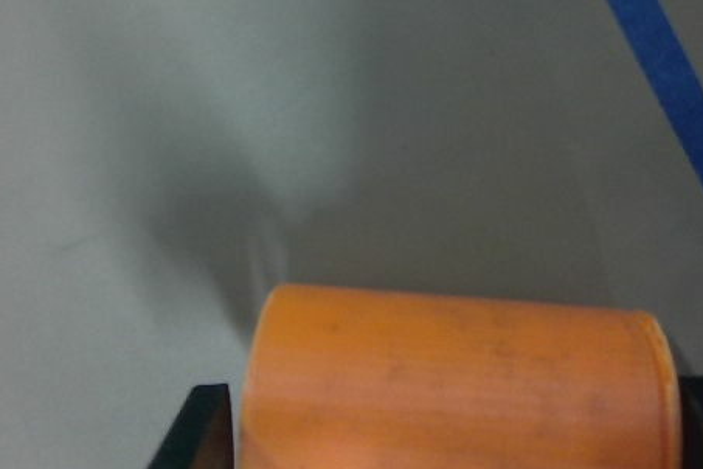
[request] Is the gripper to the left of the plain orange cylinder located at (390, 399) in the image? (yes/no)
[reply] no
